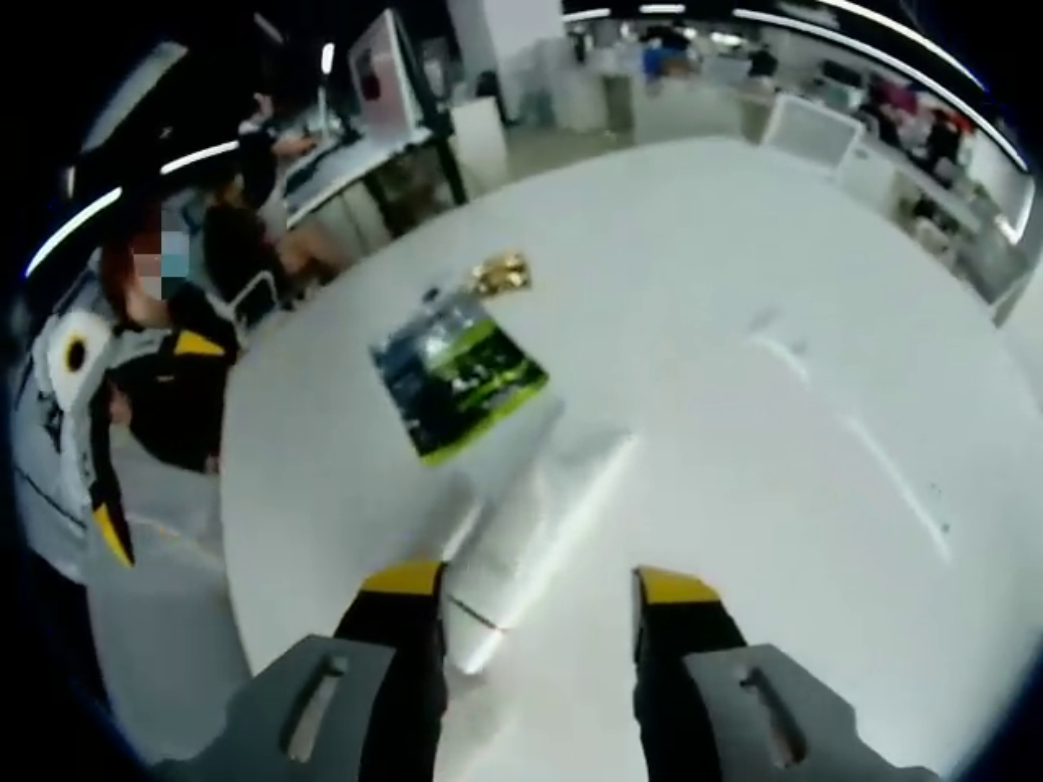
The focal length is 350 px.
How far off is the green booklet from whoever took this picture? The camera is 283 mm from the green booklet.
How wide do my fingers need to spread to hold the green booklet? I'd say 113 mm.
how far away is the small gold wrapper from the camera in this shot That's 353 mm.
